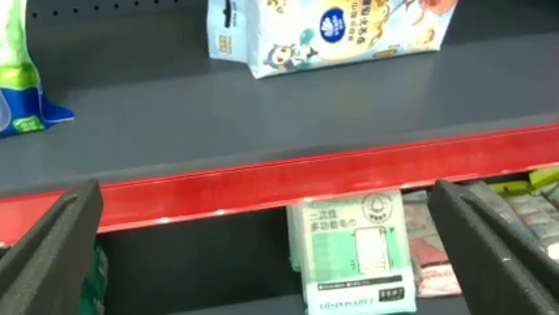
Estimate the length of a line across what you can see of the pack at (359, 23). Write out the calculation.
Actual span ≈ 23.6 cm
Edges: (207, 23), (448, 23)
Span in pixels = 448 - 207 = 241 px
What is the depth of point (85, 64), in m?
0.460
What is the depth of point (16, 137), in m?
0.379
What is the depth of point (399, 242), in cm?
68.4
